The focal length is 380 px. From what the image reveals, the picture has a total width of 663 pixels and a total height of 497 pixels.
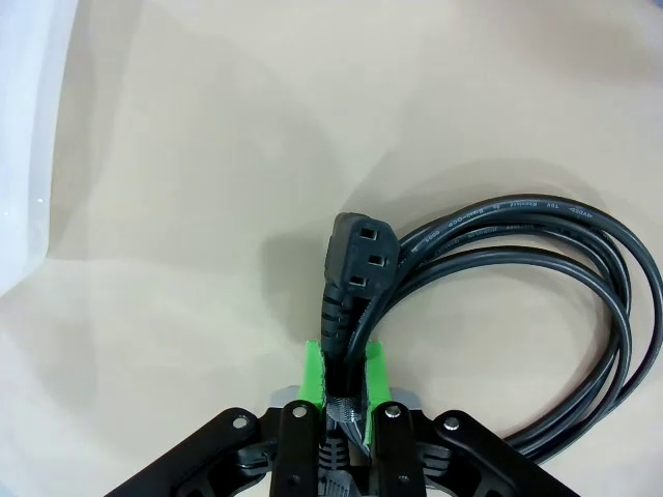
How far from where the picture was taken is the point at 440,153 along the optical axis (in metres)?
0.130

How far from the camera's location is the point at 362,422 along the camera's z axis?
135 millimetres

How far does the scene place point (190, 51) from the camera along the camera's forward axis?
0.416ft

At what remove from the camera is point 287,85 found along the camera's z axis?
12.8 cm

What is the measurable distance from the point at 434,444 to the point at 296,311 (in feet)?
0.273

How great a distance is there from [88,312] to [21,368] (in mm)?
112

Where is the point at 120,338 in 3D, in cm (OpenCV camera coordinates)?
(-11.0, 4.2, 17.0)

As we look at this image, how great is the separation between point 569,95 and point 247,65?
4.95 inches

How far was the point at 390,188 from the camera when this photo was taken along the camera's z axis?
5.34 inches

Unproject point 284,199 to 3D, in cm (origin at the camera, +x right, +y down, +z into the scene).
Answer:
(-1.8, -2.2, 14.1)

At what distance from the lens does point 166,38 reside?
0.126 metres

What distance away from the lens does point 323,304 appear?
129 millimetres

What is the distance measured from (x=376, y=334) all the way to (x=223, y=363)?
0.073 m

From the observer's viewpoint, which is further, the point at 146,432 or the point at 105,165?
the point at 146,432

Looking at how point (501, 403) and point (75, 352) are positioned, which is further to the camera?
point (75, 352)

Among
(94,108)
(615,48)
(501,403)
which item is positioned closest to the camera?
(615,48)

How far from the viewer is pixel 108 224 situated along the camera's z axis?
0.152 m

